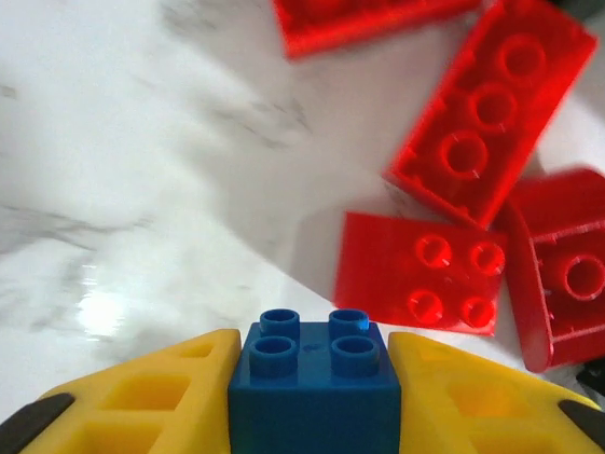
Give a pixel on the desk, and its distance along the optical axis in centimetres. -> (x=97, y=181), 13.9 centimeters
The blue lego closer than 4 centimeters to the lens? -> Nope
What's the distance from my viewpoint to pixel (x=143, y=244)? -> 14.1 centimeters
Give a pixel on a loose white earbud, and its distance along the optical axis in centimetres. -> Not in view
